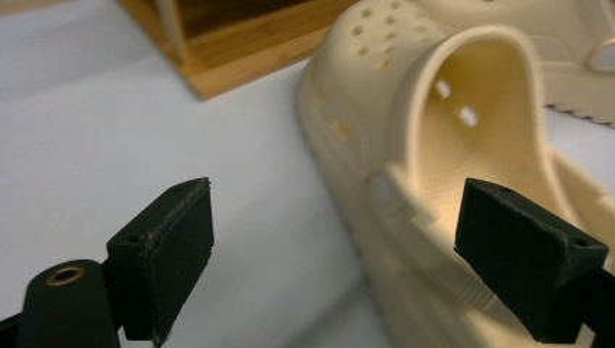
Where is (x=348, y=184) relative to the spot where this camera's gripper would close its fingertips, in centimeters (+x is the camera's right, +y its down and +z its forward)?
(1.3, -0.1, 6.3)

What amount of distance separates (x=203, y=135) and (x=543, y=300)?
0.208m

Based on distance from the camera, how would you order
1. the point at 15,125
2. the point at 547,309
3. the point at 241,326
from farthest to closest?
the point at 15,125, the point at 241,326, the point at 547,309

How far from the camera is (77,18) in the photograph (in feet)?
0.966

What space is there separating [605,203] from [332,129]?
13.2 centimetres

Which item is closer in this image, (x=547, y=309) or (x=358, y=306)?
(x=547, y=309)

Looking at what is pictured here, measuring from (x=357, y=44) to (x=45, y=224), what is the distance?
8.34 inches

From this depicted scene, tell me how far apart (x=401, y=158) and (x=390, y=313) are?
78 mm

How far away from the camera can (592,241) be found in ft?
0.213

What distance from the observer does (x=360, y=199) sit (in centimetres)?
16.7

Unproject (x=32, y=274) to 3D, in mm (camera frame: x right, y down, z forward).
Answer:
(-143, 52, 163)

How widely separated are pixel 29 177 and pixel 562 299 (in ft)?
0.857

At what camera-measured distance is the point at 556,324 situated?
68mm

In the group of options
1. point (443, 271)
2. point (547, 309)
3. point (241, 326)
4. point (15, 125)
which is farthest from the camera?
point (15, 125)

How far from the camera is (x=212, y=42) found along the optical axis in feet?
0.921

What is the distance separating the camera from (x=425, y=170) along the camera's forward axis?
204 mm

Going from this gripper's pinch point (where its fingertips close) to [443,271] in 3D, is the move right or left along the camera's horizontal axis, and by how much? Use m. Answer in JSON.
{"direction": "right", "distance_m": 0.033}

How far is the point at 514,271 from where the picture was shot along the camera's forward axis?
0.077 metres

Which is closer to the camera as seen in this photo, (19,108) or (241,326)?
(241,326)

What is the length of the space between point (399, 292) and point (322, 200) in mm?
77

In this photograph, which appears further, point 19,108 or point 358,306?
point 19,108

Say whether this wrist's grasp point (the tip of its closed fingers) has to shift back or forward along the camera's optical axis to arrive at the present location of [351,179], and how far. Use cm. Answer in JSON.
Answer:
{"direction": "forward", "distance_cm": 6.1}

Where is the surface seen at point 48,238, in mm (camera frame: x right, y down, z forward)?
(-144, 36, 174)

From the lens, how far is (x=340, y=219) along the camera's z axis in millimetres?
195

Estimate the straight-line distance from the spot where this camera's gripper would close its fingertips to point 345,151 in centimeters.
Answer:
6.9

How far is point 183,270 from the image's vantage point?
0.080m

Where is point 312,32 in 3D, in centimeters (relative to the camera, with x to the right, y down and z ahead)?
(0.5, -13.5, 30.0)
